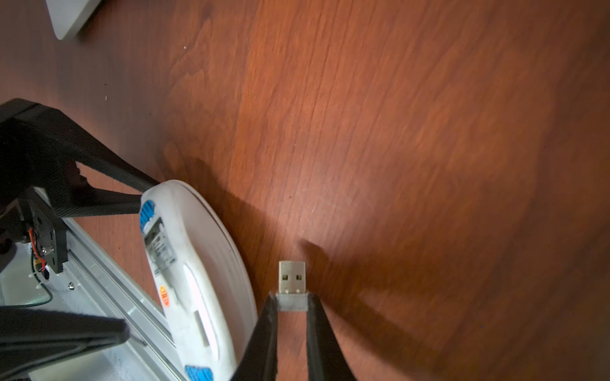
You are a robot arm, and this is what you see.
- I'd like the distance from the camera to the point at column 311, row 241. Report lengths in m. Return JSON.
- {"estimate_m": 0.103}
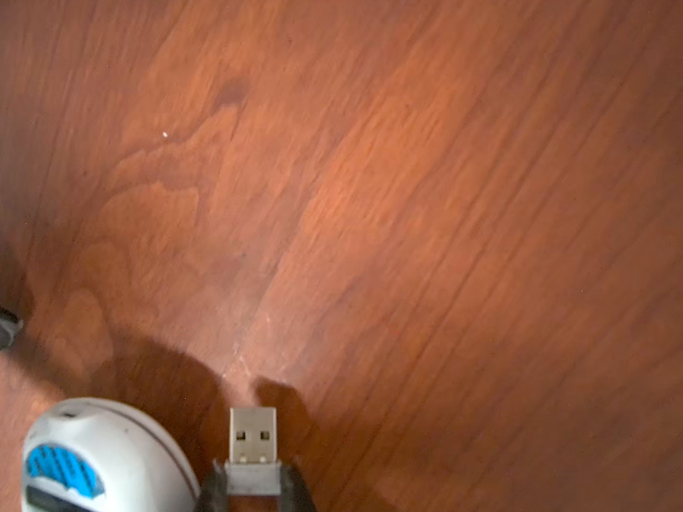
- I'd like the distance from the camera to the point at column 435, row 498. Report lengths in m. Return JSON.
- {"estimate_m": 0.097}
